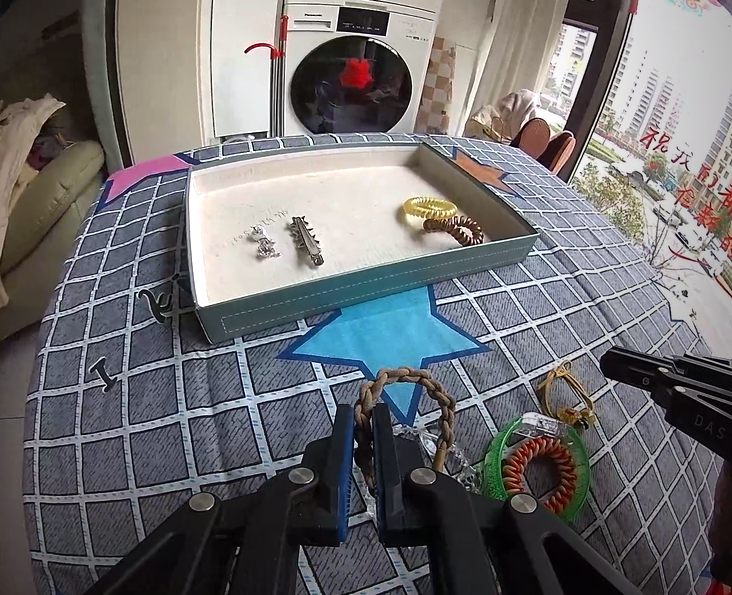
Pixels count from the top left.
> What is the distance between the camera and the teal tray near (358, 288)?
21.0cm
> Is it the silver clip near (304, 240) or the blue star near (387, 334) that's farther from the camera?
the silver clip
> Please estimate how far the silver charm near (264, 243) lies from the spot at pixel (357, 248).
7.6cm
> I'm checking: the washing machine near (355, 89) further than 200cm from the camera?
no
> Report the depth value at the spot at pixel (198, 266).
21.2cm
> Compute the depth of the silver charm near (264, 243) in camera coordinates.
24.7cm
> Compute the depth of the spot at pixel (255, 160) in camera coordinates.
31.2cm
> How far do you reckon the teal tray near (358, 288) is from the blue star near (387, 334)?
3.6cm
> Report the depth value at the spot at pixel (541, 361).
21.3cm
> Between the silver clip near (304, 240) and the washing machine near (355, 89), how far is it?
116.6cm
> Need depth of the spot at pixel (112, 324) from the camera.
18.7cm
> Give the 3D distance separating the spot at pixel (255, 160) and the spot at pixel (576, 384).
36.8cm
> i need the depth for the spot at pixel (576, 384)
20.1cm
